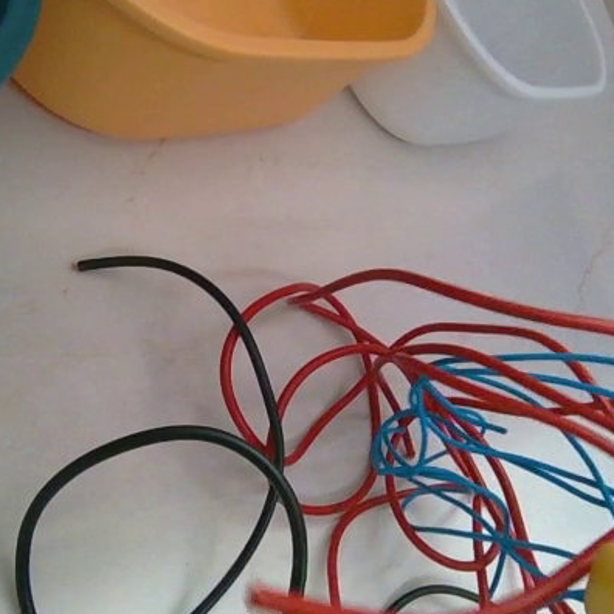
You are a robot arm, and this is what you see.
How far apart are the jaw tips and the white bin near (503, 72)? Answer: I estimate 230 mm.
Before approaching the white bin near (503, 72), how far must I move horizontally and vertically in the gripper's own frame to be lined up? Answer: It's 91 mm to the right and 68 mm up in the gripper's frame.
